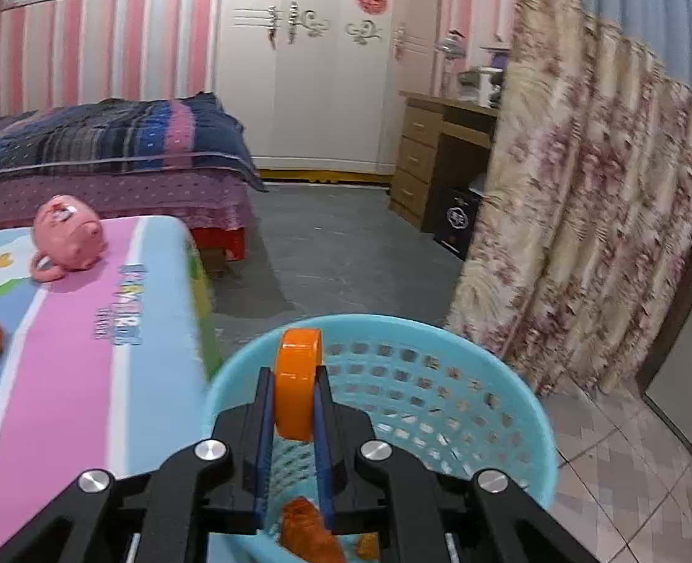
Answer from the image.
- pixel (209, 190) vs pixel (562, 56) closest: pixel (562, 56)
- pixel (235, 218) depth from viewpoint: 1092 mm
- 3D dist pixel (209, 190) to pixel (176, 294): 793 mm
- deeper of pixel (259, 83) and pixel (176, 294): pixel (259, 83)
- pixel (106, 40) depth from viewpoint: 2030 mm
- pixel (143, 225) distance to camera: 459 mm
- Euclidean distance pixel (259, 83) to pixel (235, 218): 1532 mm
